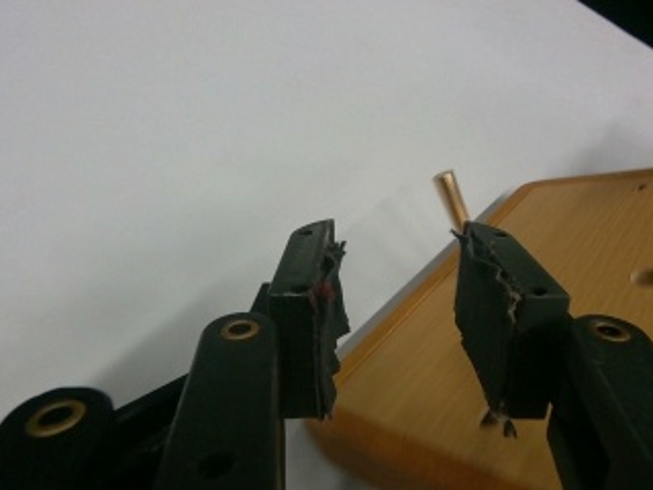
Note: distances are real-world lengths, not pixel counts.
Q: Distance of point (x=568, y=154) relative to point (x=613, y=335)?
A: 245 mm
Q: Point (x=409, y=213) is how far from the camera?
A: 213 mm
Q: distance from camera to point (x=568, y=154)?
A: 273 mm
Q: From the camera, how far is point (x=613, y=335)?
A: 67 mm
